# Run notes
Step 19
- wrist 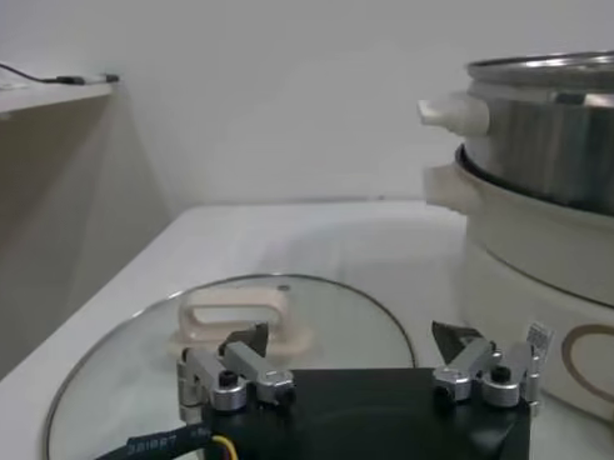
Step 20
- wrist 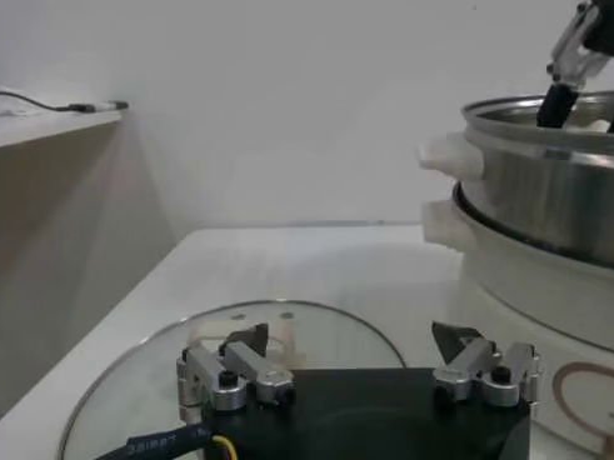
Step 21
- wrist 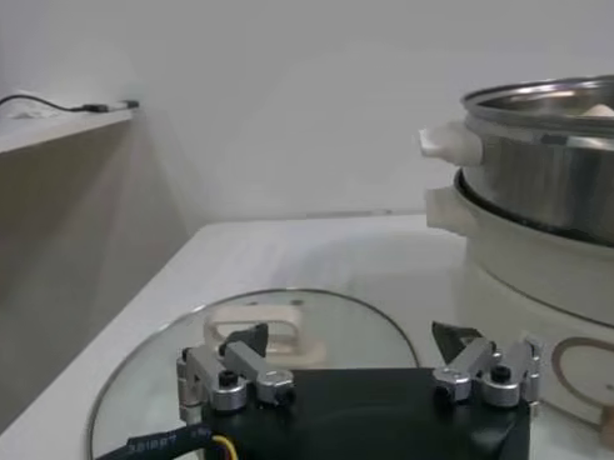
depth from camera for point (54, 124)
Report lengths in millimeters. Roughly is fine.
549
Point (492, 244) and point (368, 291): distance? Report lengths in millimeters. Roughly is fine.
210
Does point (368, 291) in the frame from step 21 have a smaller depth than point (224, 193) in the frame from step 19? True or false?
true
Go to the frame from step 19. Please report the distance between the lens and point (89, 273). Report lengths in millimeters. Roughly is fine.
839
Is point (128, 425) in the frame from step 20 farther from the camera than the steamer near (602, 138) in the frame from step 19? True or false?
true
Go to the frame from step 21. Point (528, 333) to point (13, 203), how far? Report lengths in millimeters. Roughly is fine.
914
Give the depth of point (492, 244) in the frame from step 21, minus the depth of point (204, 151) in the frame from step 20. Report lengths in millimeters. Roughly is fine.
-400
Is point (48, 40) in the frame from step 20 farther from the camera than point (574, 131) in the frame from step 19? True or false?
true
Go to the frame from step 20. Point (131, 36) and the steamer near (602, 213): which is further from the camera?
point (131, 36)
